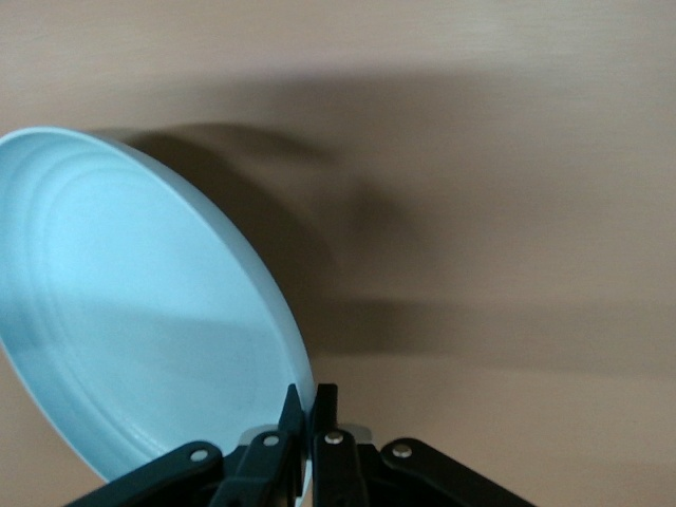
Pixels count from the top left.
Work out how far pixel (238, 390) is from the camera's viewpoint. Reply in plain English. Answer: Roughly 6.6 in.
Work out how far pixel (315, 358) is from the camera's viewpoint. Reply in plain English. Answer: Roughly 8.4 in.
Work out how far pixel (495, 153) is from the camera's viewpoint. Reply in plain English. Answer: Roughly 6.2 in.
Work out how far pixel (138, 268) is from the camera's viewpoint. Reply in plain English. Answer: Roughly 6.3 in.
Work out how far pixel (113, 418) is from the camera's viewpoint. Reply in plain English. Answer: Roughly 7.3 in.
Work out how far pixel (332, 165) is from the camera's viewpoint. Reply in plain English. Answer: Roughly 6.8 in.
Estimate, in the real 3D scene, the distance from pixel (315, 358) to pixel (113, 418). Reply in plain English. Answer: Roughly 3.8 in in a straight line.
Find the depth of pixel (566, 143). Reply in plain English. Answer: Close to 6.0 in.
